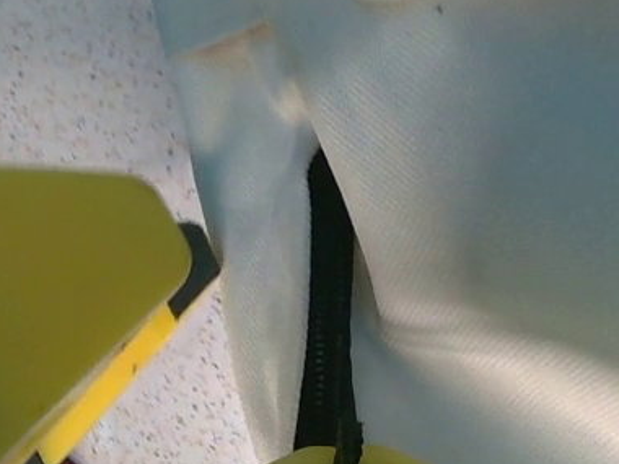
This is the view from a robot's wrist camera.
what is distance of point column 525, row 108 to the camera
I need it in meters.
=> Around 0.13 m.
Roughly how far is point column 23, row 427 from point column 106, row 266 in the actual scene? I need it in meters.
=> Around 0.02 m.
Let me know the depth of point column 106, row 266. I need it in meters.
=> Around 0.08 m.
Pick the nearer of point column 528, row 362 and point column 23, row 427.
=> Point column 23, row 427.
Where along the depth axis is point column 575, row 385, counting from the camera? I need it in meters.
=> Around 0.14 m.
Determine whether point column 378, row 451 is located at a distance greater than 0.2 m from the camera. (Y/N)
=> N.
